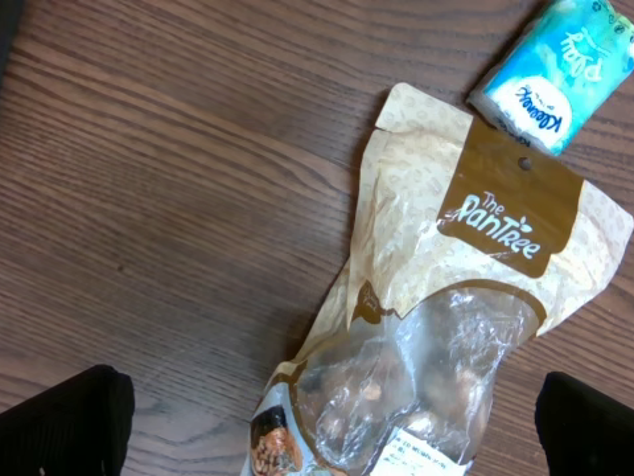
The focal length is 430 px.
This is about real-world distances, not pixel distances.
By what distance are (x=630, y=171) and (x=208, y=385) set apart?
0.895 ft

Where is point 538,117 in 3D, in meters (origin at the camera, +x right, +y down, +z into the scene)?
(0.110, -0.060, 0.208)

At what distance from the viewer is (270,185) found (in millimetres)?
236

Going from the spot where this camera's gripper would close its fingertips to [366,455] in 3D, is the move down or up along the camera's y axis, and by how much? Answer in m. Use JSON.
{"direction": "down", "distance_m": 0.076}

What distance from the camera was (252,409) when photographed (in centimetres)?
25.0

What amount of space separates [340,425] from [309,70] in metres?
0.185

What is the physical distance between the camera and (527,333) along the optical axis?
0.211 metres

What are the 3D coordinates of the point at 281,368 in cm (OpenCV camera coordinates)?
(-1.8, 6.7, 22.2)

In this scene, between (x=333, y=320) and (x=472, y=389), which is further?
(x=333, y=320)

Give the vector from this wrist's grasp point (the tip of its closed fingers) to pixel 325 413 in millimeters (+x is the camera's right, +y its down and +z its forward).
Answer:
(2, 54, 119)

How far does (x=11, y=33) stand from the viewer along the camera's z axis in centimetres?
22.1

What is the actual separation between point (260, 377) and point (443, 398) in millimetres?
101

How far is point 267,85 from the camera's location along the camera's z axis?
0.230 meters

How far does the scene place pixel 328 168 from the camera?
0.773 feet

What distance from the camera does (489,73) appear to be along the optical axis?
0.219 m

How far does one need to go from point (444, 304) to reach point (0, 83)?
0.834ft

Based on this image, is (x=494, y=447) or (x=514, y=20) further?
(x=494, y=447)

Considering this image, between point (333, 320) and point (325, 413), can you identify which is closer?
point (325, 413)

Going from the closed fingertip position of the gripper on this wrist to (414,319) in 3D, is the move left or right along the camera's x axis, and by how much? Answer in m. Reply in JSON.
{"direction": "right", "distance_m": 0.046}

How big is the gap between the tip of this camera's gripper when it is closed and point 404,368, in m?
0.132

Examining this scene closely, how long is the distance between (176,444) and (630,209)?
298mm

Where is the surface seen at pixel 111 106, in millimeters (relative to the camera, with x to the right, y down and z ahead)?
(-108, -70, 229)

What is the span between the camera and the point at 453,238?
20.2 cm

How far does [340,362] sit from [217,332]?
0.072m

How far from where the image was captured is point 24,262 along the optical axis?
0.237m
